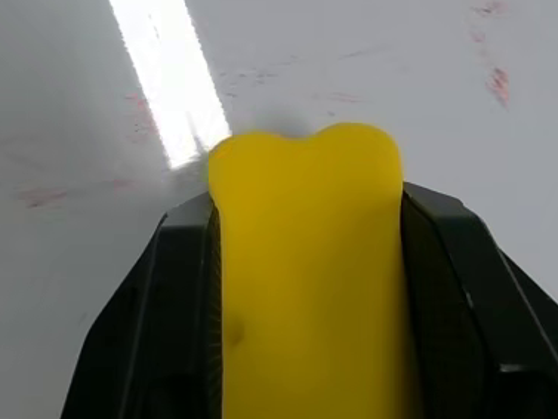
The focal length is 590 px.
straight-line distance pixel <88, 210> to the drawings at <498, 82> = 9.5cm
distant one of pixel <88, 210>, the drawings at <498, 82> = the drawings at <498, 82>
pixel <6, 39> distance from lens = 11.1cm
